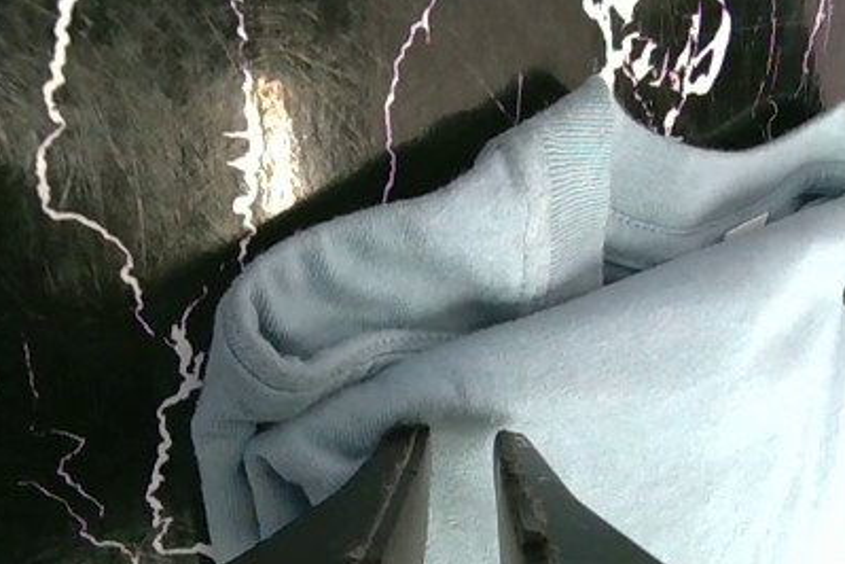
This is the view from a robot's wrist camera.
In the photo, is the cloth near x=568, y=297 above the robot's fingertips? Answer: Yes.
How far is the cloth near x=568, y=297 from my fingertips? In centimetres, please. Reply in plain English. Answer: It measures 3.7 cm.
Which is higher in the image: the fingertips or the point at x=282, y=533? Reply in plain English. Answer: The fingertips are higher in the image.
